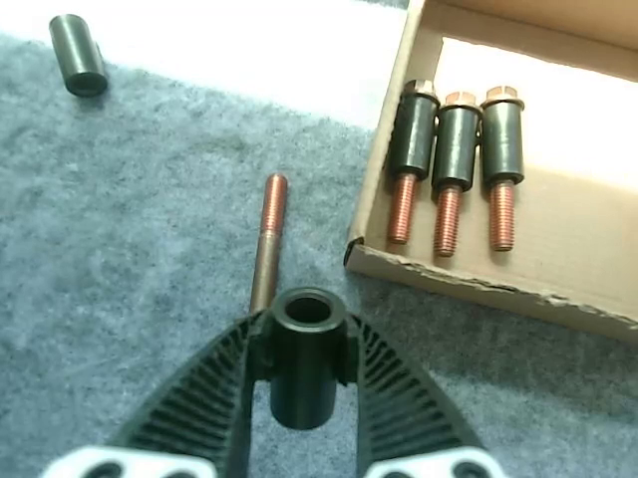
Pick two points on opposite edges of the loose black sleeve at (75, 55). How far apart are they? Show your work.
Actual size ≈ 1.8 cm
Opposite edges: (57, 61), (98, 49)
Size in pixels = √((98 − 57)² + (61 − 49)²) = 43 px
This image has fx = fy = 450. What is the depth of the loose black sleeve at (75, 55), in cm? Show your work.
Distance = focal length × actual size ÷ size in pixels = 450 × 1.8 ÷ 43 = 18.8 cm
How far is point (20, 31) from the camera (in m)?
0.22
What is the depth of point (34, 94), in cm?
21.1
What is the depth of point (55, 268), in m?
0.19
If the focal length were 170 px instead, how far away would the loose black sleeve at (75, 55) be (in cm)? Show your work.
Distance = focal length × actual size ÷ size in pixels = 170 × 1.8 ÷ 43 = 7.1 cm
